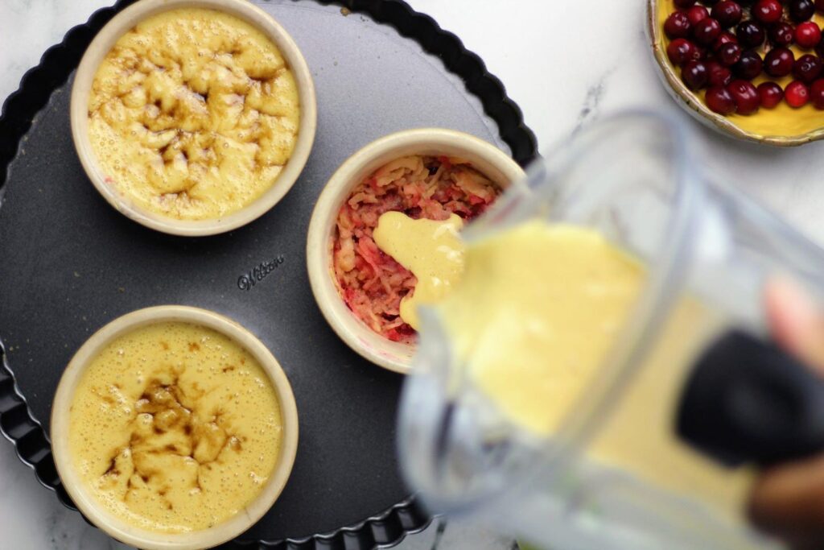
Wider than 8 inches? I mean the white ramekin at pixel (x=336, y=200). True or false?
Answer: False.
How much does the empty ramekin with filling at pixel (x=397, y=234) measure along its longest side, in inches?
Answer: About 3.6 inches.
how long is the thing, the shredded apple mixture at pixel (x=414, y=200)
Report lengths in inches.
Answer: About 2.8 inches.
